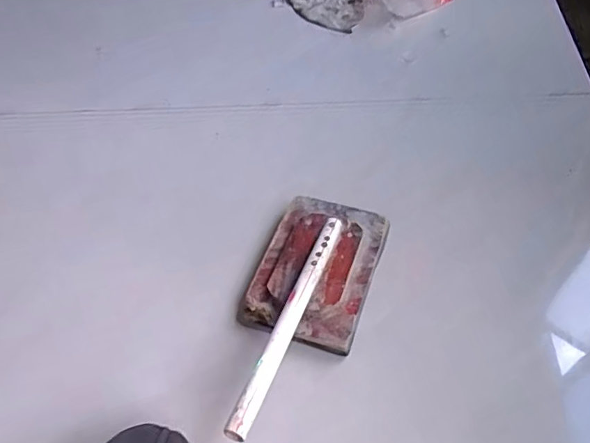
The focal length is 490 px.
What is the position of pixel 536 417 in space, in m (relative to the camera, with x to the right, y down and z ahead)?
(0.307, 0.249, 0.596)

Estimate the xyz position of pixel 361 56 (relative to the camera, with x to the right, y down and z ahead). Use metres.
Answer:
(0.144, -0.350, 1.039)

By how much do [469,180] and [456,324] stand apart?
0.858ft

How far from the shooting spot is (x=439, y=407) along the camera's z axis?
0.63 m

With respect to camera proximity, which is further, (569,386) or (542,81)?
(542,81)

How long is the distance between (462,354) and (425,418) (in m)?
0.10

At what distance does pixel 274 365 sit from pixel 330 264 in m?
0.17

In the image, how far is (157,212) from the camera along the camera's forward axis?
96.8cm

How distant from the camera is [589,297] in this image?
662mm

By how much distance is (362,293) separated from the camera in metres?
0.69

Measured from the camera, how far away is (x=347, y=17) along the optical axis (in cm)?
113.3

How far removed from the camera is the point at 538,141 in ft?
2.74

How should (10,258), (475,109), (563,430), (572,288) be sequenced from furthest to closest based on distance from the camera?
(10,258), (475,109), (572,288), (563,430)

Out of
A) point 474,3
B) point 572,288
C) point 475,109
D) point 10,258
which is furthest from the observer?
point 474,3

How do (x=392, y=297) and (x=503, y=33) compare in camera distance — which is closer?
(x=392, y=297)

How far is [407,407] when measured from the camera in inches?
25.34

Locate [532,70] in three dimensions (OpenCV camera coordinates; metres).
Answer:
(0.478, -0.303, 0.952)

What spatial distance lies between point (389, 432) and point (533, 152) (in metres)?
0.52

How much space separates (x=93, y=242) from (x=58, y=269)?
0.254 feet

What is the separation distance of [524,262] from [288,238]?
0.35m

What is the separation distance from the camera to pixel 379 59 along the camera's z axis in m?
1.03

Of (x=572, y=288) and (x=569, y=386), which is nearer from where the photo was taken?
(x=569, y=386)

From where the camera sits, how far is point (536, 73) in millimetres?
946
